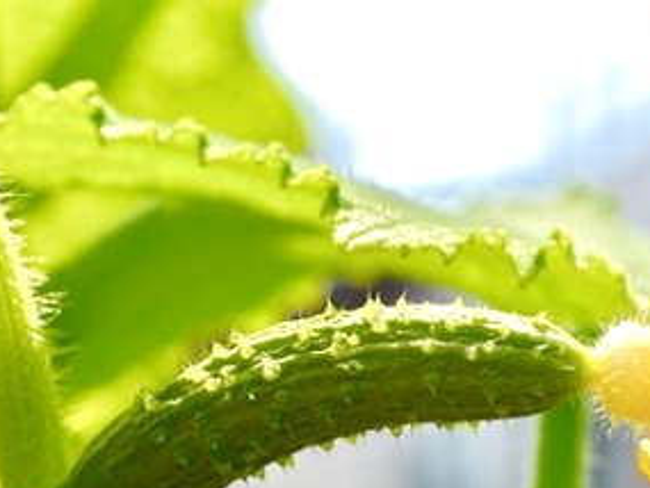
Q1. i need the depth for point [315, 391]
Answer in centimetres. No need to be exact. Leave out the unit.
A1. 23

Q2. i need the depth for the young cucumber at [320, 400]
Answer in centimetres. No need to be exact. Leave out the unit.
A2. 23

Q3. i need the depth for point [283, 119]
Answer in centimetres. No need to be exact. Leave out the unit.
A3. 38

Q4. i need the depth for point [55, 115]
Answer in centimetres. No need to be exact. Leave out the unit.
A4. 27

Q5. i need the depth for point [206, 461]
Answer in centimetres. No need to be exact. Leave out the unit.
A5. 23

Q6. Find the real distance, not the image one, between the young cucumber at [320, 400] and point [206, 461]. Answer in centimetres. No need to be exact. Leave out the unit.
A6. 1

